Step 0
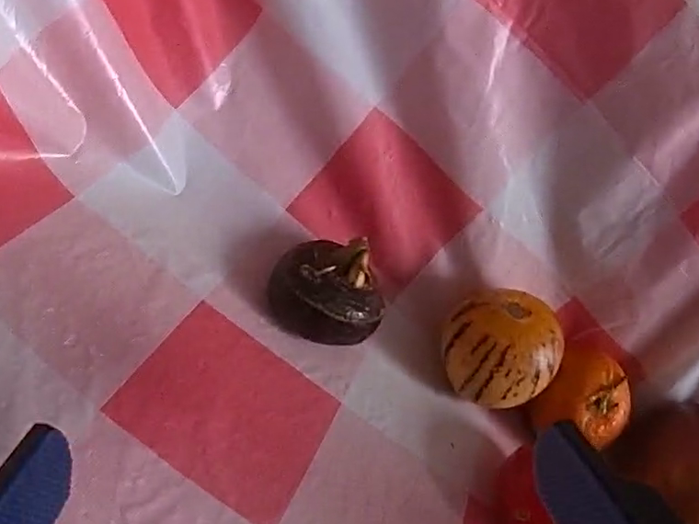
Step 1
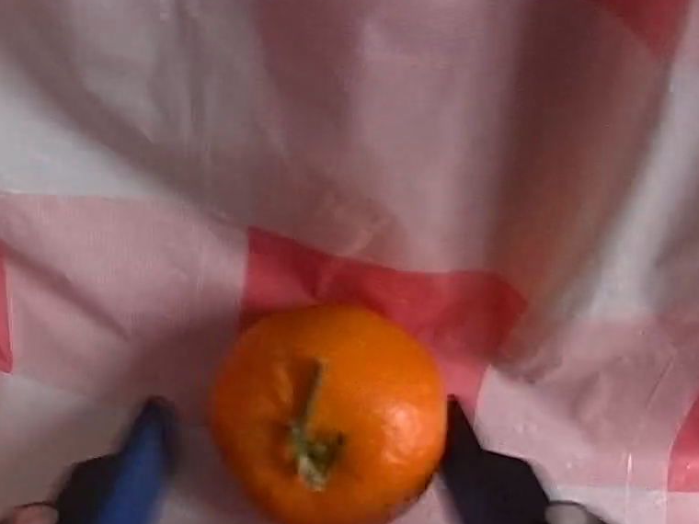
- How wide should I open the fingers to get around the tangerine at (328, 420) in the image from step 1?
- Best guess: 4.2 centimeters.
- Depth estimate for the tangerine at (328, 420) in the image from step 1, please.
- About 8.8 centimeters.
